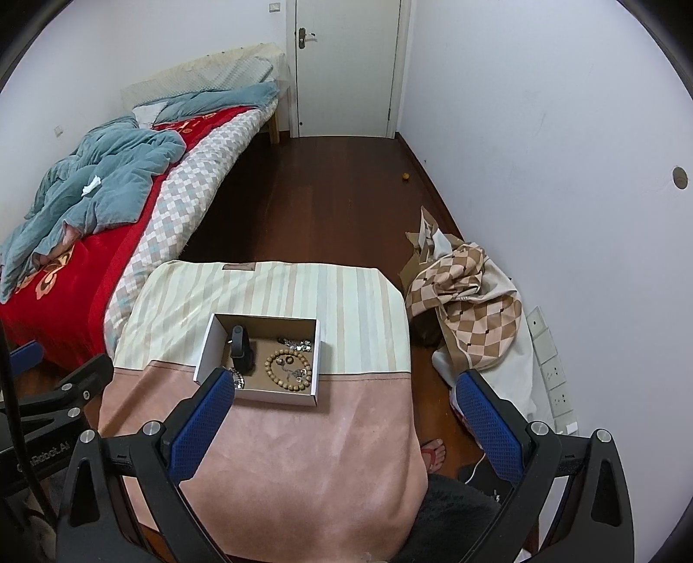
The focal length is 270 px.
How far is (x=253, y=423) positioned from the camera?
0.363 metres

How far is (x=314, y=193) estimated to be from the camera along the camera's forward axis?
1.504 meters

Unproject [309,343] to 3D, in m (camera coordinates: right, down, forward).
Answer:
(-0.060, 0.084, 0.450)

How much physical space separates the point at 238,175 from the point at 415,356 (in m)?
1.617

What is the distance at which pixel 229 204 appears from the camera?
1.423 meters

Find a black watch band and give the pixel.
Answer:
(241, 347)

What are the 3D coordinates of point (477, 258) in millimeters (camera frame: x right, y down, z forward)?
(420, -113, 769)

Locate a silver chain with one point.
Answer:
(236, 378)

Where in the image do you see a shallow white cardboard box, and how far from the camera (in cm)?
[204,351], 35.9 cm

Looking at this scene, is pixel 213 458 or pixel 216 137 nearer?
pixel 213 458

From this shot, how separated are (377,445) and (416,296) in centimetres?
51.5

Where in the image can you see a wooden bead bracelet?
(289, 366)

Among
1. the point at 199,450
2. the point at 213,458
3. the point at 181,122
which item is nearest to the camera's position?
the point at 199,450

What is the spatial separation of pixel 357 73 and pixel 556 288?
2073 millimetres

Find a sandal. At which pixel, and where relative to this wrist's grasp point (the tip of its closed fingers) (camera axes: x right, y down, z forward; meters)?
(433, 453), offset (0.269, 0.449, 0.549)

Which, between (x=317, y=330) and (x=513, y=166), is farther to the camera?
(x=513, y=166)

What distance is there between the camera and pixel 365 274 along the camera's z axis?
0.538 meters

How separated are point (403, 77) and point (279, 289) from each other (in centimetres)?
217.4

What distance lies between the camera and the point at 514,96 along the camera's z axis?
600 millimetres

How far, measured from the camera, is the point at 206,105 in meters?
1.270

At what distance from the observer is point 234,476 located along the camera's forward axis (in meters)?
0.307

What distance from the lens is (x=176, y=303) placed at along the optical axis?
480mm
